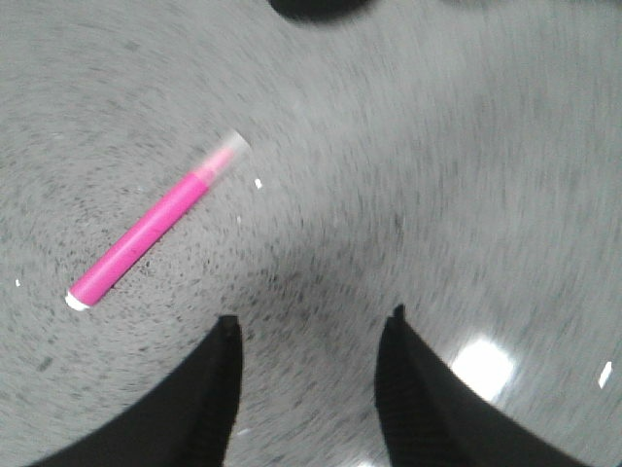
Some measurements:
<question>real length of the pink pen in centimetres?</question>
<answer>approximately 13.4 cm</answer>
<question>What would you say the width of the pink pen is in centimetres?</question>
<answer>approximately 1.3 cm</answer>
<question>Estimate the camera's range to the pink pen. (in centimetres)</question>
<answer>approximately 25.6 cm</answer>
